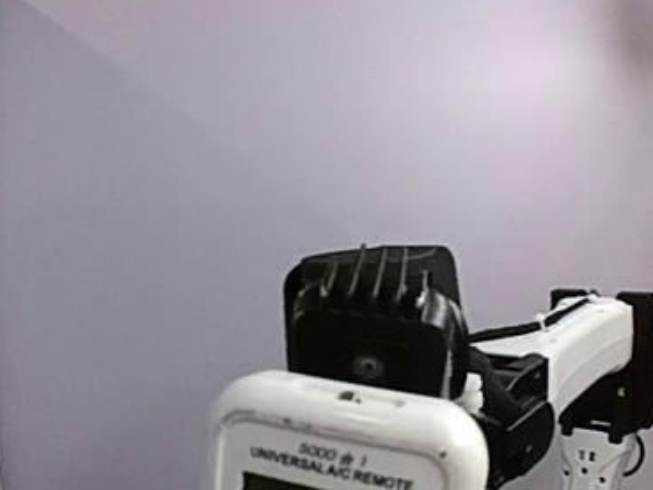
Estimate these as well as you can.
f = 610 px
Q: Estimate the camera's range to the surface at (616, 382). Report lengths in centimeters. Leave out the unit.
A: 45.2
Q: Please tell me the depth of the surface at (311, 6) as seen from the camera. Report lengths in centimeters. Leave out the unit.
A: 70.9
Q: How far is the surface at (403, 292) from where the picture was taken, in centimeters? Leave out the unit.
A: 13.5
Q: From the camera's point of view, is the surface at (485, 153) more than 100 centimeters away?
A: no
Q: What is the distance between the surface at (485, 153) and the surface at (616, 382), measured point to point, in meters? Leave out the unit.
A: 0.326
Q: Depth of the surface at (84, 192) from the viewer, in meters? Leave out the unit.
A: 0.756
